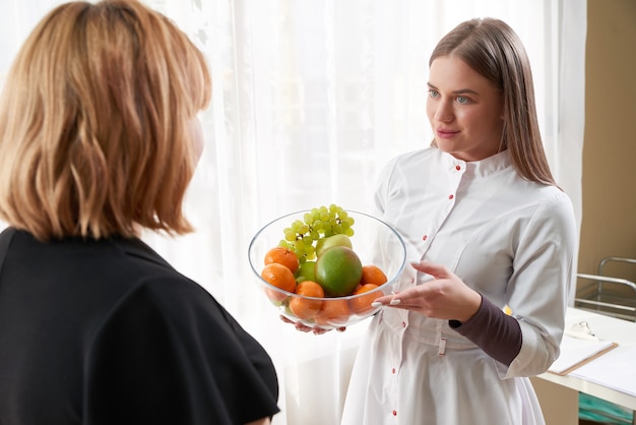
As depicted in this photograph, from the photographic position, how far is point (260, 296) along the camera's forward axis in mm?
1926

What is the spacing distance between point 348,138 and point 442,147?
0.84m

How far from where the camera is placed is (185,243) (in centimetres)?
174

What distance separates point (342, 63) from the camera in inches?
82.3

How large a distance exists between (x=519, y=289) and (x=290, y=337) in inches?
36.9

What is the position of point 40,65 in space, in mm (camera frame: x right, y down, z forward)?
(-329, -174, 743)

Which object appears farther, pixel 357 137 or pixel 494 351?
pixel 357 137

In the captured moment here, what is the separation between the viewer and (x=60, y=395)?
2.35ft

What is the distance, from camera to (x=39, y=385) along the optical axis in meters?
0.72

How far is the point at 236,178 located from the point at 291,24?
19.9 inches

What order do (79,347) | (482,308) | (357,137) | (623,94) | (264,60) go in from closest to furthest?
1. (79,347)
2. (482,308)
3. (264,60)
4. (357,137)
5. (623,94)

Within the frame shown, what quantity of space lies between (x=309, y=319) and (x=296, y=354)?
92cm

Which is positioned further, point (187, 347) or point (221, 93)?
point (221, 93)

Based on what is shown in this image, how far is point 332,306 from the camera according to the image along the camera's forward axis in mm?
1136

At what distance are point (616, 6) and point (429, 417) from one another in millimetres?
2862

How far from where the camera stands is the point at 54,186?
28.9 inches

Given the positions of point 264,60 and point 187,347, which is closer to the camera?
point 187,347

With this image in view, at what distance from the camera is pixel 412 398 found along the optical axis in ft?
4.49

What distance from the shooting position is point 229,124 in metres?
1.81

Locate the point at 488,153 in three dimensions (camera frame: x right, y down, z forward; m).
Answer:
(0.37, -0.13, 1.38)

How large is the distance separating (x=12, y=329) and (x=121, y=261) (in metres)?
0.16

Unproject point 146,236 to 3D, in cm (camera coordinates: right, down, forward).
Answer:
(-44, 6, 162)

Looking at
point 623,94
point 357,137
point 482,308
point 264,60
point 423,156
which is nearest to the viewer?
point 482,308
